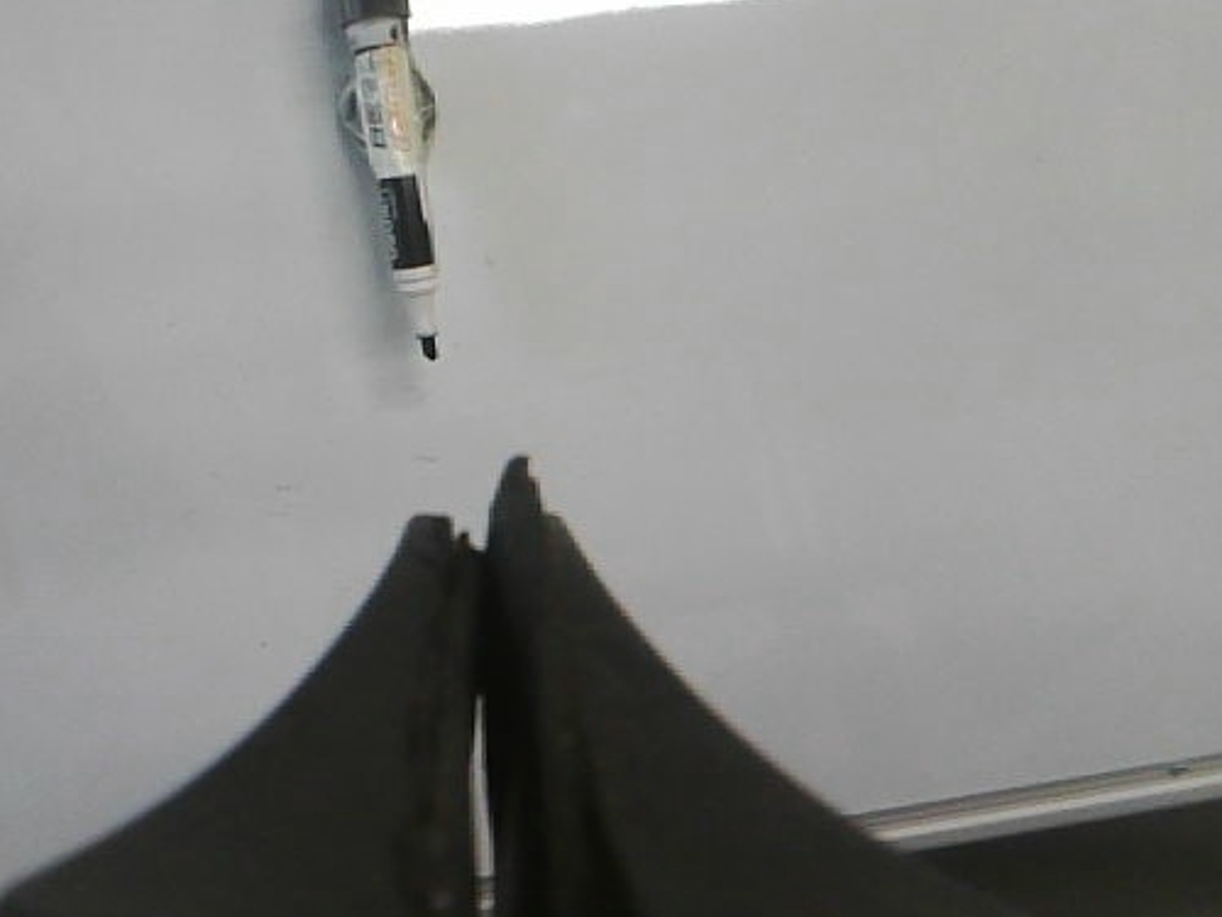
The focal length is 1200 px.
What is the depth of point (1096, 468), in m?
0.432
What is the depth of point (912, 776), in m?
0.445
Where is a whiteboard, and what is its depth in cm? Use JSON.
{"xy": [856, 294], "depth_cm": 41.2}
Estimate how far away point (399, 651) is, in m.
0.093
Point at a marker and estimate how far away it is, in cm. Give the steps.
Location: (387, 89)
Opposite edges: (356, 134), (424, 127)
Apparent span = √((424 − 356)² + (134 − 127)²) = 68 px
Real span ≈ 2.1 cm
Distance = focal length × real span / apparent span = 1200 × 2.1 / 68 = 37.1 cm
